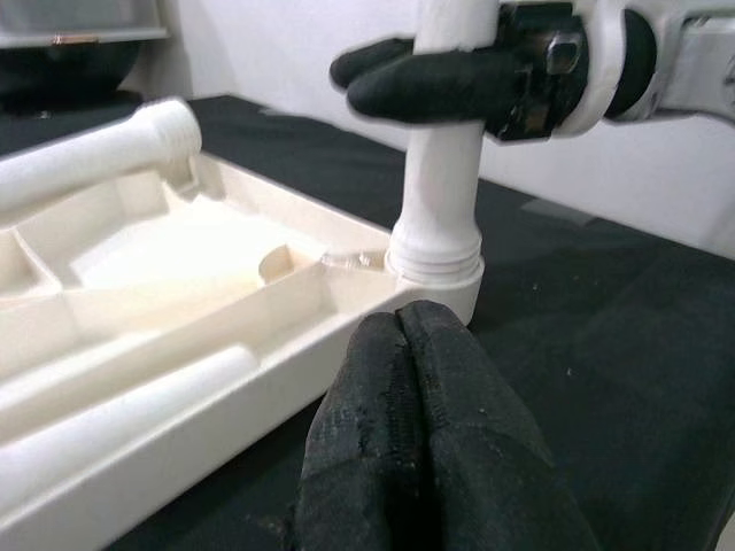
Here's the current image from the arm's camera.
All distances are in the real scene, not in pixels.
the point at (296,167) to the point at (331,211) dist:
24.8 cm.
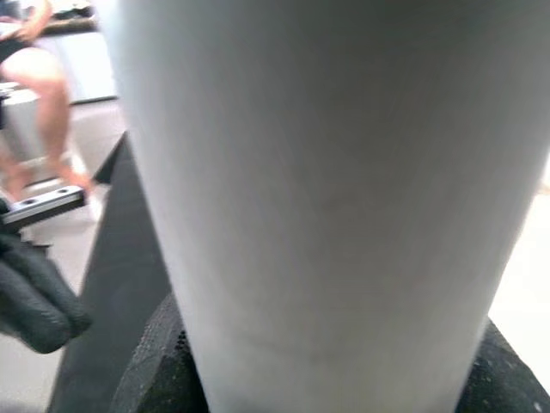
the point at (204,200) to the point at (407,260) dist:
3.1 cm.
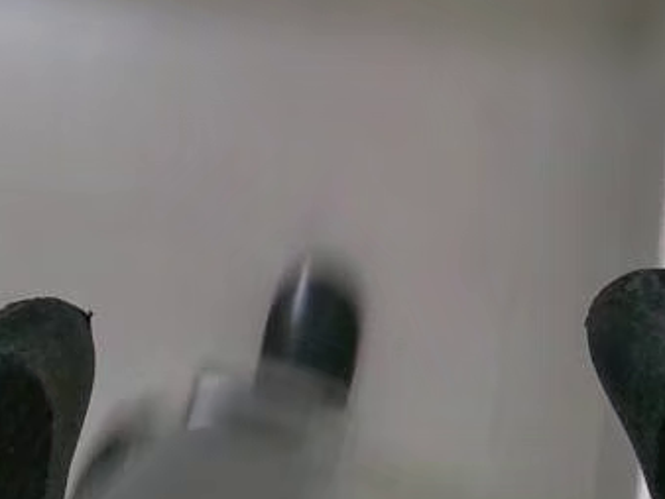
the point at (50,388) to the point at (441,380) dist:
55.7 cm.
